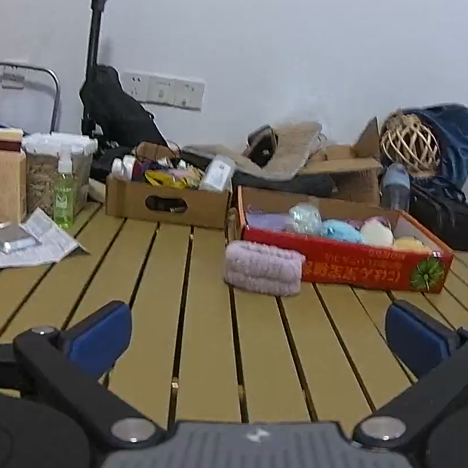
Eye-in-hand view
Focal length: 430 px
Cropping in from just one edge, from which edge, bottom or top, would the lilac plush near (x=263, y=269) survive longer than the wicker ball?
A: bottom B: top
B
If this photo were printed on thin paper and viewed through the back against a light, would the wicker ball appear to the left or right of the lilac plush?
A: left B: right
A
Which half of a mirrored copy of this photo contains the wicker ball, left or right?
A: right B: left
B
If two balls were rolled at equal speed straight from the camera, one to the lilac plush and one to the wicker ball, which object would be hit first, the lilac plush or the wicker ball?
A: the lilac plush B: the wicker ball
A
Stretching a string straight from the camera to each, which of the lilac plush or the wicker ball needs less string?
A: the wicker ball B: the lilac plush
B
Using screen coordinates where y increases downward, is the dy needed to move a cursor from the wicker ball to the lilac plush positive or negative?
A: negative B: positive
B
